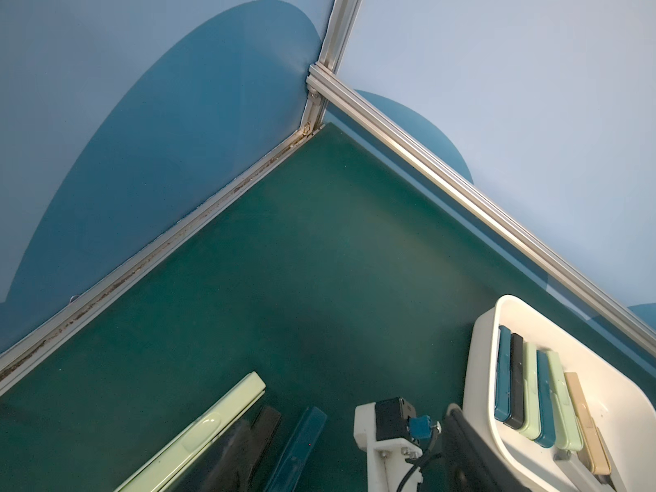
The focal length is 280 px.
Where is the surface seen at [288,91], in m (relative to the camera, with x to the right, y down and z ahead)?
(-0.065, -0.242, 0.476)

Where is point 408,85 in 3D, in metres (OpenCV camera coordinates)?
(0.146, -0.269, 0.495)

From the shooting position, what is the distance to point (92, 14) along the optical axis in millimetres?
193

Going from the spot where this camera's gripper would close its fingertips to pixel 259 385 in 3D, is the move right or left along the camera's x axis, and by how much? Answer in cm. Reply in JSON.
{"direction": "left", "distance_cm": 7.6}

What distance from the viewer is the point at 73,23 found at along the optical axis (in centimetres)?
18.7

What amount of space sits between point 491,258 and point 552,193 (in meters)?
0.15

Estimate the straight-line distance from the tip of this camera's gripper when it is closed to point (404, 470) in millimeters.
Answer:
144

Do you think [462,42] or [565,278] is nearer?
[462,42]

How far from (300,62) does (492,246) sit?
1.643 ft

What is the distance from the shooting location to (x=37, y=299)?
0.26 m

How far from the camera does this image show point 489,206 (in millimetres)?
513

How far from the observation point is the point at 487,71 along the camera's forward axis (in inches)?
16.83

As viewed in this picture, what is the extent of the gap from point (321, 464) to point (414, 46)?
0.57 metres

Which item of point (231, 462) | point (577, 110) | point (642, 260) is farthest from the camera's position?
point (642, 260)

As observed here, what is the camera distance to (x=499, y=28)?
39.1cm

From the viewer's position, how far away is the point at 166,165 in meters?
0.32

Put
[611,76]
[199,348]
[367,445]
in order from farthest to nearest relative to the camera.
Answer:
[611,76], [199,348], [367,445]

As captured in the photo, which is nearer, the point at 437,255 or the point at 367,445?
the point at 367,445

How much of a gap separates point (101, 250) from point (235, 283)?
134mm

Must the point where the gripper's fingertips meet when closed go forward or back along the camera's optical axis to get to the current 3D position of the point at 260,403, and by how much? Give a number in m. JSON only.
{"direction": "forward", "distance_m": 0.207}

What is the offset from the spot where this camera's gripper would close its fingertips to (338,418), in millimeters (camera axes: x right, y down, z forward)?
(6, 137, 225)

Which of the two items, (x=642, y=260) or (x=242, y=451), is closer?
(x=242, y=451)

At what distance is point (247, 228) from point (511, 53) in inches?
18.04

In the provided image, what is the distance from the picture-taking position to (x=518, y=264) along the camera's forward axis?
1.860ft

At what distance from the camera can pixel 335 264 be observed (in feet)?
1.37

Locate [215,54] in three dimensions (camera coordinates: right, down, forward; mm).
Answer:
(-115, -185, 299)

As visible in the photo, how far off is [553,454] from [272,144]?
0.65 meters
